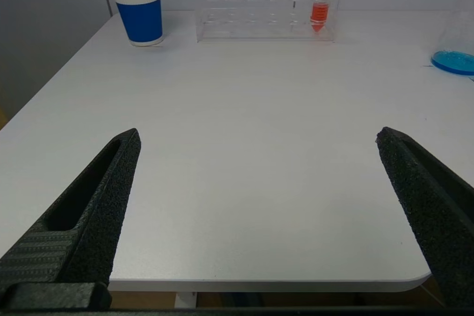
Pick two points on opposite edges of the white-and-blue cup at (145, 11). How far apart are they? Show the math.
Real span ≈ 6.4 cm
Endpoints: (120, 13), (160, 11)
Span in the image = √((160 - 120)² + (13 - 11)²) = 40 px
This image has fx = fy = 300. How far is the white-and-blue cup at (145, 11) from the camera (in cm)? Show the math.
Distance from the camera = focal length × real span / span in the image = 300 × 6.4 / 40 = 48.0 cm
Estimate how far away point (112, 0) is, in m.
0.675
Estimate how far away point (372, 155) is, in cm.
30.1
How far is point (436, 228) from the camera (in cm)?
8.3
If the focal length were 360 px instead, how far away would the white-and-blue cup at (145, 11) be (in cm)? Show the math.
Distance from the camera = focal length × real span / span in the image = 360 × 6.4 / 40 = 57.6 cm
